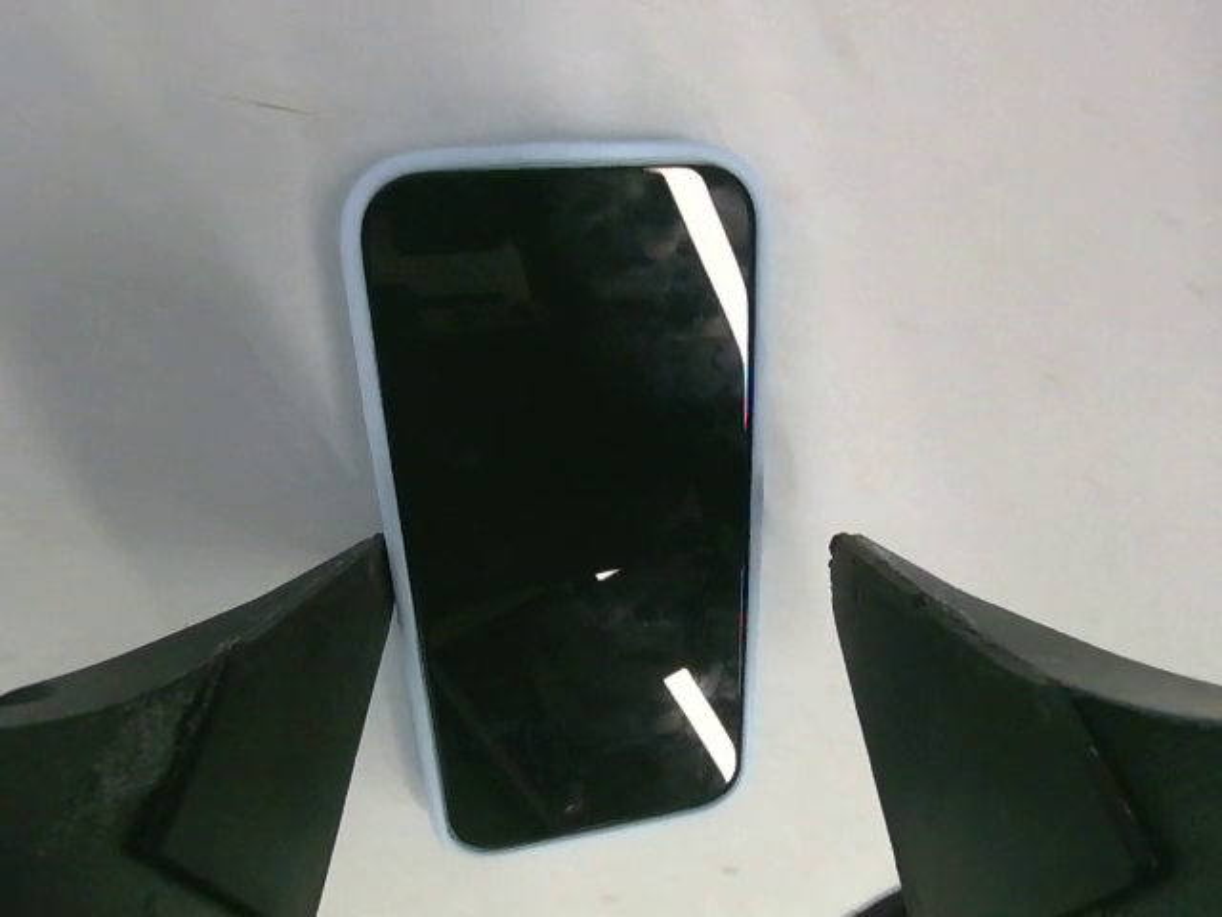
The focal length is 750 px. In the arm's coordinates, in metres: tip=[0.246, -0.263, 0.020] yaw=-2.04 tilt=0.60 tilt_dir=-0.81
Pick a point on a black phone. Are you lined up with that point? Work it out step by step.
Black phone: pixel (554, 440)
Where the gripper would land if lowered straight down: (608, 551)
Error right in the image ≈ -0.010 m
Error up in the image ≈ 0.024 m
Image right, in the arm's axes = (cos(yaw), sin(yaw)) = (cos(-2.04), sin(-2.04)) = (-0.452, -0.892)
Image up, in the arm's axes = (-sin(yaw), cos(yaw)) = (0.892, -0.452)
Move = error right × image right + error up × image up = -0.010 × (-0.452, -0.892) + 0.024 × (0.892, -0.452) = (0.026, -0.002) m
Target = tip + move = (0.246, -0.263) + (0.026, -0.002) = (0.272, -0.265) m
Length of the move = √(0.026² + (-0.002)²) = 0.026 m
Lined up (within 0.02 m)? 0.026 ≥ 0.02, so no
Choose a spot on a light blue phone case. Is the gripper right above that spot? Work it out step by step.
Light blue phone case: pixel (354, 287)
Where the gripper would land if lowered straight down: (608, 551)
Error right in the image ≈ -0.043 m
Error up in the image ≈ 0.053 m
Image right, in the arm's axes = (cos(yaw), sin(yaw)) = (cos(-2.04), sin(-2.04)) = (-0.452, -0.892)
Image up, in the arm's axes = (-sin(yaw), cos(yaw)) = (0.892, -0.452)
Move = error right × image right + error up × image up = -0.043 × (-0.452, -0.892) + 0.053 × (0.892, -0.452) = (0.067, 0.014) m
Target = tip + move = (0.246, -0.263) + (0.067, 0.014) = (0.313, -0.249) m
Length of the move = √(0.067² + 0.014²) = 0.068 m
Lined up (within 0.02 m)? 0.068 ≥ 0.02, so no
